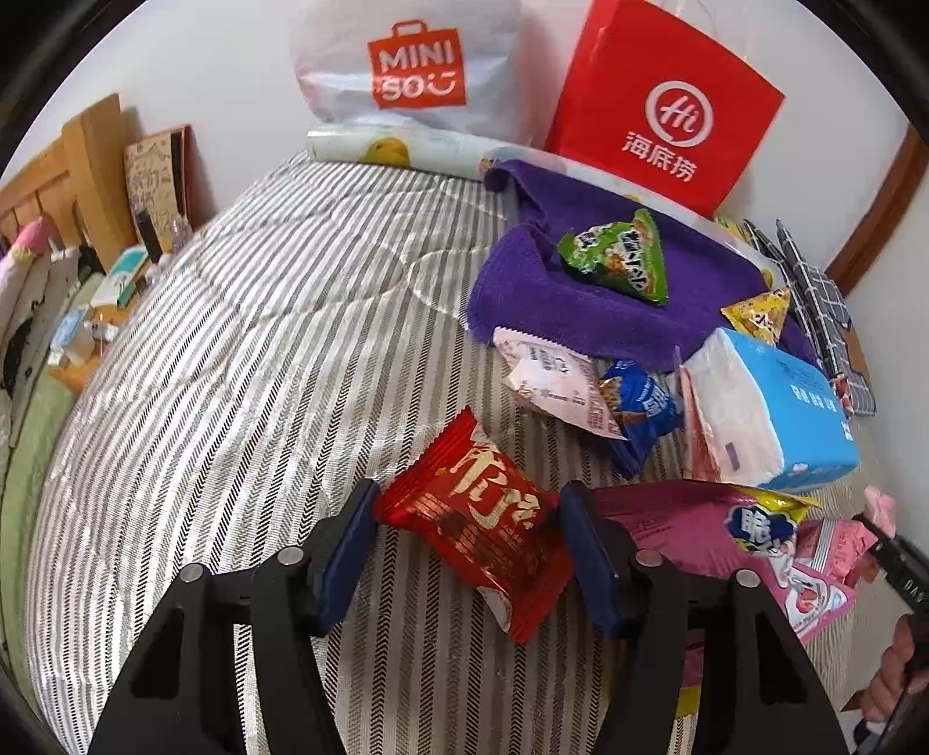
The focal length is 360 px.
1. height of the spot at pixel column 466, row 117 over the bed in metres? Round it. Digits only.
0.06
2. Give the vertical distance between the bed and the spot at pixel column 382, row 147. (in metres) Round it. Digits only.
0.03
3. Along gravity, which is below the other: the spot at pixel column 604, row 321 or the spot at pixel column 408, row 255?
spot at pixel column 408, row 255
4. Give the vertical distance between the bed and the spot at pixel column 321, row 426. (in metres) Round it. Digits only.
0.00
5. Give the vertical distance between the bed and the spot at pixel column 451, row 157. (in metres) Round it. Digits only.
0.03
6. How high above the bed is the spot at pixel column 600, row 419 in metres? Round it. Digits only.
0.03
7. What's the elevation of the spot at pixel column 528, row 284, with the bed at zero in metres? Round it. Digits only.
0.03
